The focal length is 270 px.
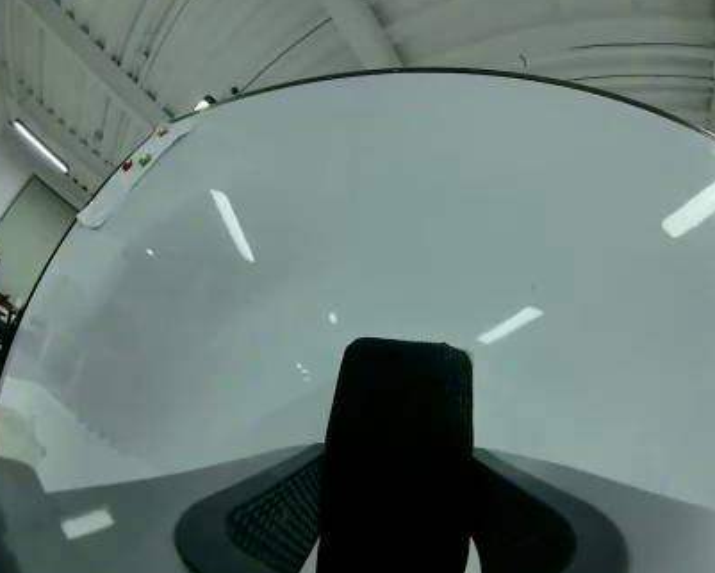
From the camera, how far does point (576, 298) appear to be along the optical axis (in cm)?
11.6

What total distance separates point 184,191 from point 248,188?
0.102 metres

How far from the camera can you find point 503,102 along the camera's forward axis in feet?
0.717

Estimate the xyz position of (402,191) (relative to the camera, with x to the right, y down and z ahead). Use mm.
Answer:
(29, -66, 182)

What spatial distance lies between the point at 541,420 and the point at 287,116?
36.4cm

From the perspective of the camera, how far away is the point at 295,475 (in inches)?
2.58

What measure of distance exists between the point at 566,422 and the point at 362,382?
3.78 inches

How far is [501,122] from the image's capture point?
202 millimetres

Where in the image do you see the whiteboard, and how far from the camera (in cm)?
[582, 234], 13.3 cm

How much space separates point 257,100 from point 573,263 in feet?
1.495

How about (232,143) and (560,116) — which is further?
(232,143)

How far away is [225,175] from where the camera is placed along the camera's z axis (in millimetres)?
259

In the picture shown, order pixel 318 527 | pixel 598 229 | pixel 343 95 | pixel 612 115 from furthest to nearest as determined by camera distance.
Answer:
1. pixel 343 95
2. pixel 612 115
3. pixel 598 229
4. pixel 318 527

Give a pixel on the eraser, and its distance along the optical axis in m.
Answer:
(403, 413), 0.082 m

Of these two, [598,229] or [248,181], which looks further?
[248,181]

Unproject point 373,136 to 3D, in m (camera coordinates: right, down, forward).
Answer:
(0.011, -0.131, 0.225)

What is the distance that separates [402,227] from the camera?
0.543 feet

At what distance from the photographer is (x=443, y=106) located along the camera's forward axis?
0.757 feet

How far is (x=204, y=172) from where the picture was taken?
28.2cm
